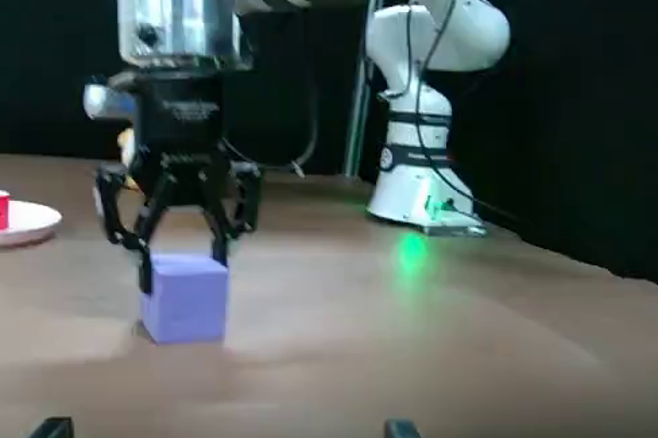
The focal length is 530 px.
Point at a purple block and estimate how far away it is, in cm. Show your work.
Pixel: (185, 298)
Opposite edges: (181, 342), (186, 254)
Size in pixels = sqrt((186 - 181)^2 + (342 - 254)^2) = 88 px
Real size ≈ 7.4 cm
Distance = focal length * real size / size in pixels = 530 * 7.4 / 88 = 44.6 cm
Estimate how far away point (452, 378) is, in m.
0.418
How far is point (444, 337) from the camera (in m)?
0.495
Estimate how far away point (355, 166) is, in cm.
167.4
